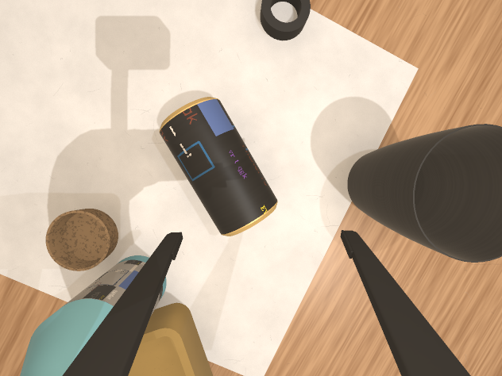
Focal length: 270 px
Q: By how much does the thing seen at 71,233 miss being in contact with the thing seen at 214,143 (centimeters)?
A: 9.8 centimetres
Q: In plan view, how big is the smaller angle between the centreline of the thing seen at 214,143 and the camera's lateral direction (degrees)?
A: 60°
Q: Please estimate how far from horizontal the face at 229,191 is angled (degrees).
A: 3°
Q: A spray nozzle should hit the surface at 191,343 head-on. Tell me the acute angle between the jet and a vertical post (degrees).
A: 90°
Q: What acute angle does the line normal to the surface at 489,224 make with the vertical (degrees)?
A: 89°
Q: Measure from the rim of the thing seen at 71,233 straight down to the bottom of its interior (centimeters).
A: 2.0 centimetres
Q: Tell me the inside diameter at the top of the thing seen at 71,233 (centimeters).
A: 5.8 centimetres
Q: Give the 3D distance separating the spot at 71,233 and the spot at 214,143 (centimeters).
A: 19.6 centimetres
